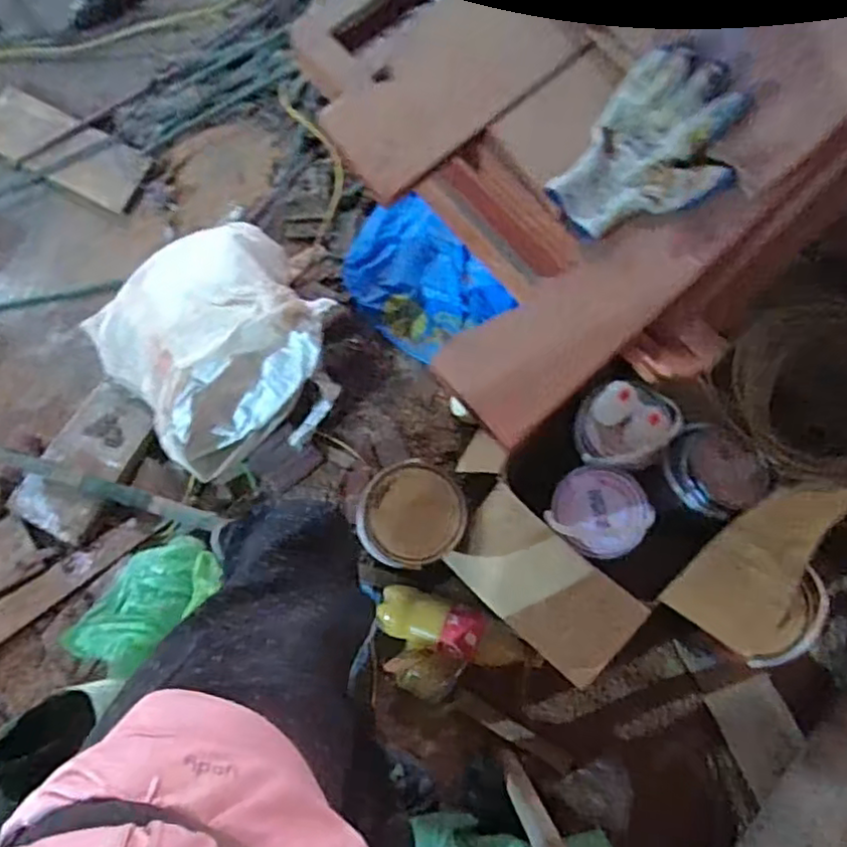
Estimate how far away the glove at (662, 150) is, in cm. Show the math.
Edge pixels: (724, 60), (594, 240)
True size ≈ 21.1 cm
Apparent size = √((724 − 594)² + (240 − 60)²) = 222 px
Focal length ≈ 670 px
Depth = focal length × true size ÷ apparent size = 670 × 21.1 ÷ 222 = 63.7 cm
